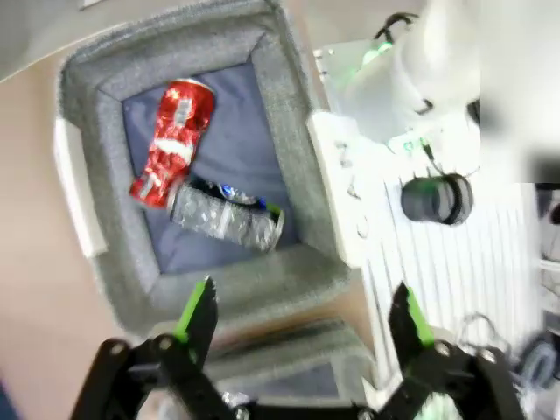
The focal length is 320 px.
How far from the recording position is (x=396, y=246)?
0.525 metres

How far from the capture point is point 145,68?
1.010ft

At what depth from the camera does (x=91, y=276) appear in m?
0.339

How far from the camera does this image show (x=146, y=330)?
0.257 metres

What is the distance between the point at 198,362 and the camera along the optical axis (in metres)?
0.112

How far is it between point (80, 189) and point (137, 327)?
0.134 metres

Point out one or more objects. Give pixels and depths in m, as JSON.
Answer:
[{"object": "red can", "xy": [171, 140], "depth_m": 0.295}, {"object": "CAN basket", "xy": [297, 166], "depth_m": 0.332}]

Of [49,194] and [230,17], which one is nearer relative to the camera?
[230,17]

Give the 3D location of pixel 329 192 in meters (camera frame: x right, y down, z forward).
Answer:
(0.041, -0.018, 0.258)

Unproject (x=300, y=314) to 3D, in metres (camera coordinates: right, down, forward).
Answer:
(0.024, 0.117, 0.358)

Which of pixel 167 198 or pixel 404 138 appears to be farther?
pixel 404 138

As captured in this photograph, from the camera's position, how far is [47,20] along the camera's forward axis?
1.081m

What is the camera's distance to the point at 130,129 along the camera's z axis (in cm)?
32.8

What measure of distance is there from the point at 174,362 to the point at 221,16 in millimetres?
299

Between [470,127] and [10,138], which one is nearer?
[10,138]

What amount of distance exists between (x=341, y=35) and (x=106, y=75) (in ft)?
1.937

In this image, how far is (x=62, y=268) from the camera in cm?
33.4

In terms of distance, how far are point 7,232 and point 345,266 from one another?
1.442 feet
